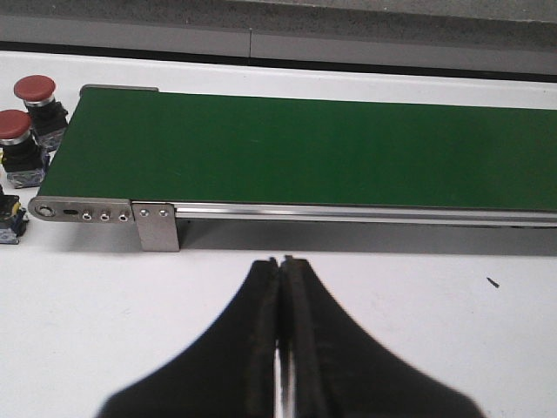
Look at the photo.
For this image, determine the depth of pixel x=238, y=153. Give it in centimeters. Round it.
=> Roughly 40 cm
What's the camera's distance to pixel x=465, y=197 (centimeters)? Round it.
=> Roughly 39 cm
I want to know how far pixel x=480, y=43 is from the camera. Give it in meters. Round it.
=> Roughly 0.60 m
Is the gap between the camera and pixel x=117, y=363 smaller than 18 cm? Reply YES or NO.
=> NO
